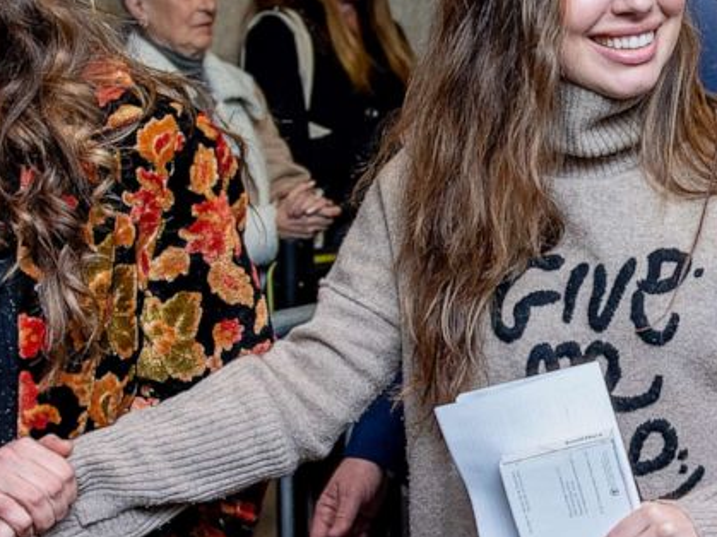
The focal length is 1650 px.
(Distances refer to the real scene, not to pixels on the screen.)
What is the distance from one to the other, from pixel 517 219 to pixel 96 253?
50cm

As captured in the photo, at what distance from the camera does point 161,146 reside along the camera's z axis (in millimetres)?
2002

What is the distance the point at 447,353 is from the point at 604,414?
240mm

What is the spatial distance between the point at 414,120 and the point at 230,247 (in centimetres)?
29

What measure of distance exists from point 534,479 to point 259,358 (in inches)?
15.7

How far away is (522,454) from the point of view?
6.09 ft

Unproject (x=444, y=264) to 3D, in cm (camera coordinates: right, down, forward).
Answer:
(10, -1, 200)

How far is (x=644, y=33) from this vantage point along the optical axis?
6.31 feet

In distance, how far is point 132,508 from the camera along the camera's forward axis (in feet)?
6.23

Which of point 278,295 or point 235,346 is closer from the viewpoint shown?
point 235,346

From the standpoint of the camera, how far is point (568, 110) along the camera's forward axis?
6.43 ft

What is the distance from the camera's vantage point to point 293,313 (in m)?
3.08

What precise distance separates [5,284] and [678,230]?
779mm

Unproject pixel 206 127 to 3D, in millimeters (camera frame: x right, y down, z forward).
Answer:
(-192, -178, 2071)

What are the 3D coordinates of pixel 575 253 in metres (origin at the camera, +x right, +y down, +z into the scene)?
(0.26, -0.02, 1.94)

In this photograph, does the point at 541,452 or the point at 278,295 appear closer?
the point at 541,452

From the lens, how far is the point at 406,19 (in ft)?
21.1

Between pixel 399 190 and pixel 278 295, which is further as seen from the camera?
pixel 278 295

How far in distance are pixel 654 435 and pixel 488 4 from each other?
55 centimetres

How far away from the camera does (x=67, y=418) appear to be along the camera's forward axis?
1966mm

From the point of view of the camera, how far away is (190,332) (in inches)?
79.6
